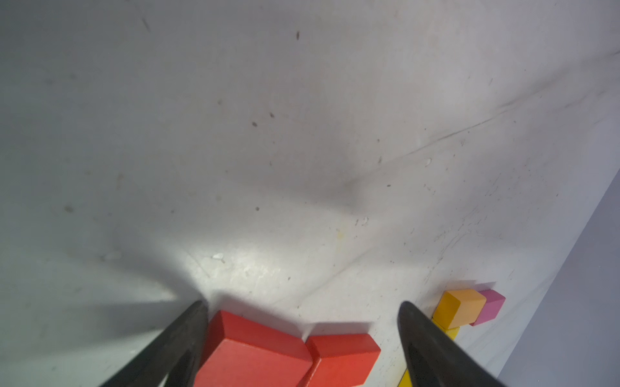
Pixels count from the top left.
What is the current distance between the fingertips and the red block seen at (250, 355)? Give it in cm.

3.1 cm

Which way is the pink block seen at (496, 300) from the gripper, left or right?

Right

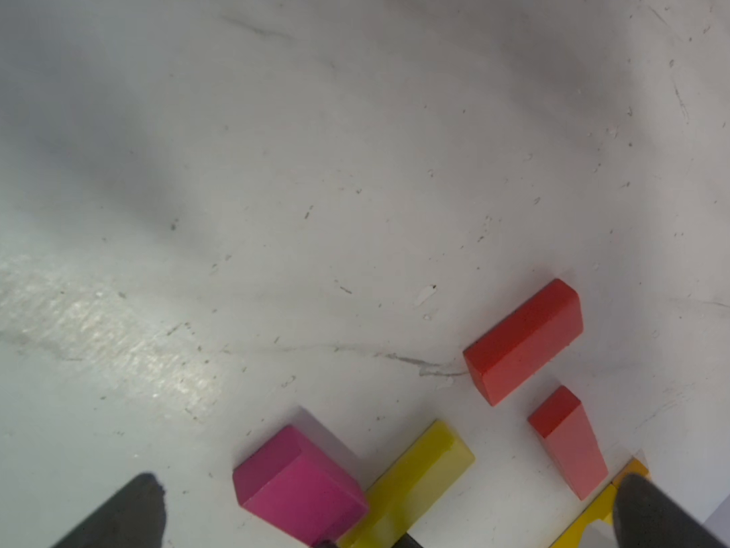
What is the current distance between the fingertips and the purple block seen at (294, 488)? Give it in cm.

9.6 cm

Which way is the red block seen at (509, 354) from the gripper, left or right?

Right

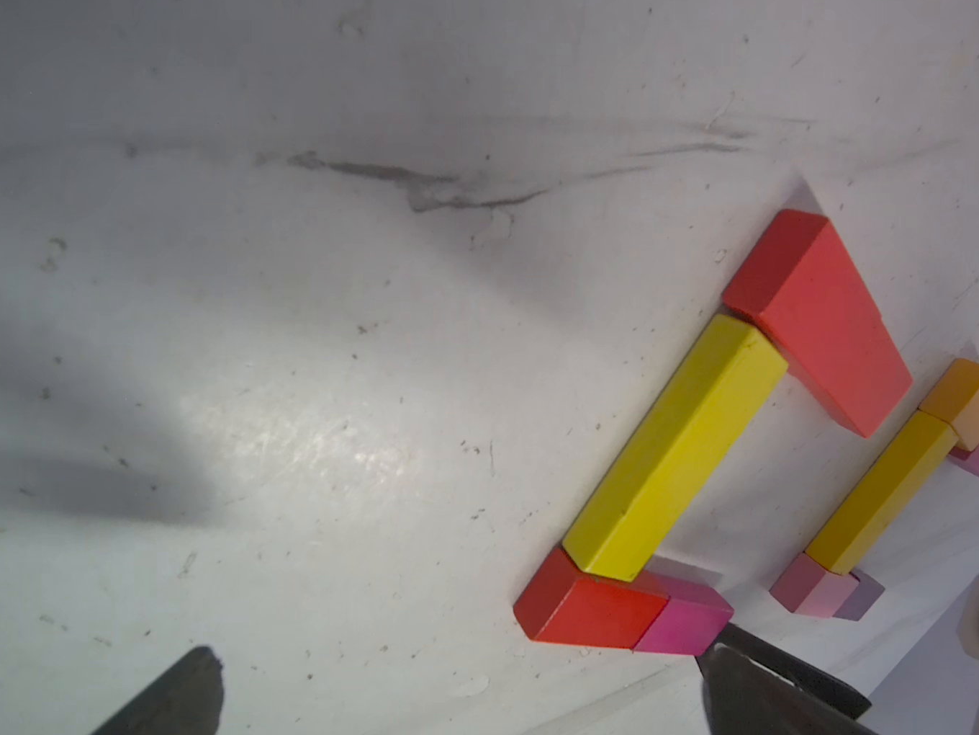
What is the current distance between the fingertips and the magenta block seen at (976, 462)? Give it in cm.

35.9 cm

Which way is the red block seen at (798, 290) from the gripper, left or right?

Right

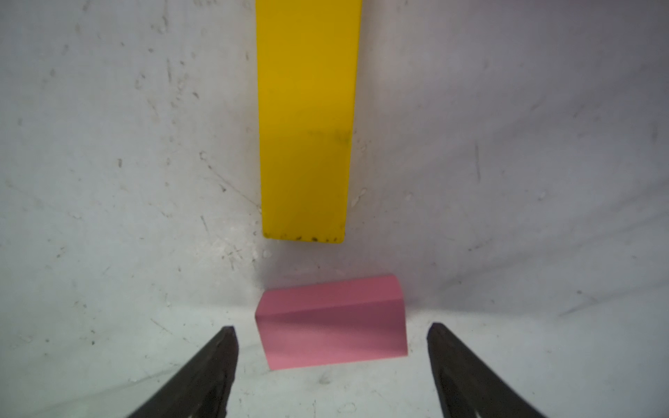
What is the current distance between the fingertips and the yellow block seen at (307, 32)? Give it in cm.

10.1 cm

